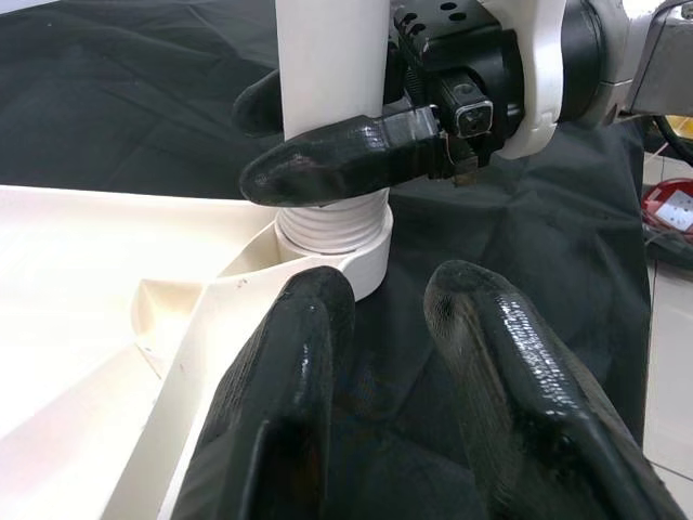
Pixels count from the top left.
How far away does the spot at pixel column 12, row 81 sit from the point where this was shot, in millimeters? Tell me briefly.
Estimated at 344 mm.

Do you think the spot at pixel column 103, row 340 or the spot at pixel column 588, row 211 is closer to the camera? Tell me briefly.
Pretty sure it's the spot at pixel column 103, row 340.

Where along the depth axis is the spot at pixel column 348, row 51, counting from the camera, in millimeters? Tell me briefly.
Somewhere near 142 mm.

